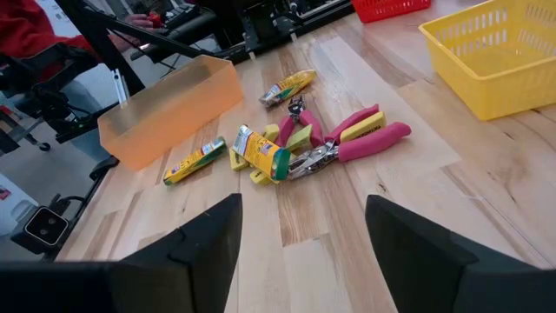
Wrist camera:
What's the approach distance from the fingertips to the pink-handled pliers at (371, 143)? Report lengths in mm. 177 millimeters or so.
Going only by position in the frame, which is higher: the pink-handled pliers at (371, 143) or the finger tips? The pink-handled pliers at (371, 143) is higher in the frame.
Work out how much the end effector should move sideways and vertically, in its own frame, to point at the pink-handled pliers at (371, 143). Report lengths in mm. Shift 84 millimeters to the right and 32 millimeters down.
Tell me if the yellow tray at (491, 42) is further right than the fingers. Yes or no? Yes
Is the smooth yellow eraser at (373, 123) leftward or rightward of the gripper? Right, I think.
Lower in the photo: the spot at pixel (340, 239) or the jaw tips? The spot at pixel (340, 239) is lower in the photo.
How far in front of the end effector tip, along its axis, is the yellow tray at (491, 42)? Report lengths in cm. 27.6 centimeters or so.
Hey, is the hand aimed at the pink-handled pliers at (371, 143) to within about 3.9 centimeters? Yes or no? No
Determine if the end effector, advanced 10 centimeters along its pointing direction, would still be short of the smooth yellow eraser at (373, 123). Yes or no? Yes
